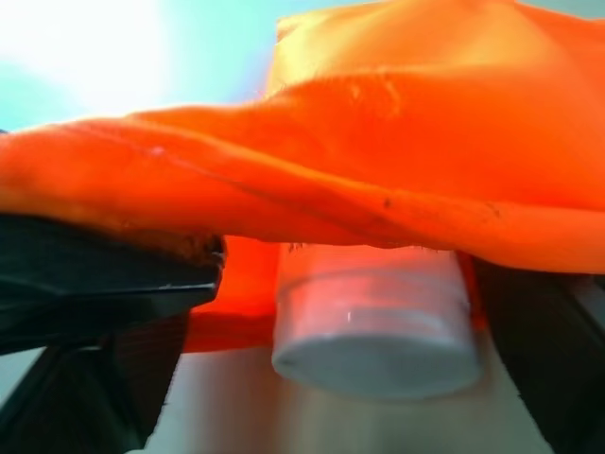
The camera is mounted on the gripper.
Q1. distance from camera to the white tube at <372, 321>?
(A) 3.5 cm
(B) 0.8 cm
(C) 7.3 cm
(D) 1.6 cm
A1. (C)

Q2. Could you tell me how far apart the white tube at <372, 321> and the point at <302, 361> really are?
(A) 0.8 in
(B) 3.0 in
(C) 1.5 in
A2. (A)

